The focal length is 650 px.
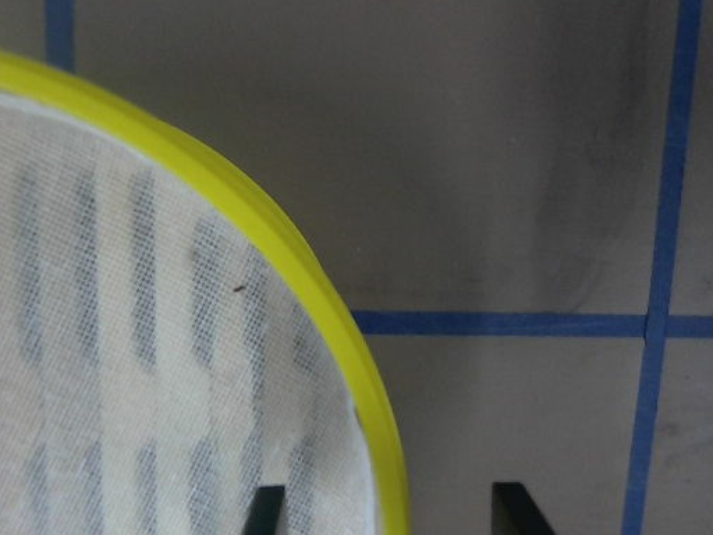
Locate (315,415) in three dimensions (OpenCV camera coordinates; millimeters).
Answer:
(-11, 41, 179)

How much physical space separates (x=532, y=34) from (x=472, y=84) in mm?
30

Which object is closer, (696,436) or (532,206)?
(532,206)

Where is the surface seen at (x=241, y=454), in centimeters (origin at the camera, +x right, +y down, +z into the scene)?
(-3.3, 5.3, 18.1)

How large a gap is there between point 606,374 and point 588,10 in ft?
0.487

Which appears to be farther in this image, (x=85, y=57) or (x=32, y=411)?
(x=85, y=57)

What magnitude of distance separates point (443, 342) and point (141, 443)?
0.131 metres

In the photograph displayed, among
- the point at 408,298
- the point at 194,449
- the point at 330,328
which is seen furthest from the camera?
the point at 408,298

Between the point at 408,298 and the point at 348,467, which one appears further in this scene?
the point at 408,298

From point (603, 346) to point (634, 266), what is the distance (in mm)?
36

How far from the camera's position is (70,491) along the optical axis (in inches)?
7.61

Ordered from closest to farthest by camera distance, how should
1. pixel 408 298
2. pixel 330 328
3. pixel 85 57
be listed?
pixel 330 328 < pixel 85 57 < pixel 408 298

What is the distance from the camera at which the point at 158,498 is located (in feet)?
0.592

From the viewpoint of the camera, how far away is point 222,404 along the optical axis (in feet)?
0.622

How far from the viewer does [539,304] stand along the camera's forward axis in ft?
0.886

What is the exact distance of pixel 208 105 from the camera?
24.0 cm

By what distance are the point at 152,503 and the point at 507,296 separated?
15.8cm

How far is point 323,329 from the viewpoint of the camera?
0.526 feet

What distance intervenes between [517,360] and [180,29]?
185mm

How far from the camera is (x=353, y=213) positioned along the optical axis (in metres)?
0.253

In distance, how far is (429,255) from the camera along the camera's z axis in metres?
0.260

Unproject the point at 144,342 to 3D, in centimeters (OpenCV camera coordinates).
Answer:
(-6.4, 2.3, 19.3)

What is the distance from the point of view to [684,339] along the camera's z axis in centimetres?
28.2
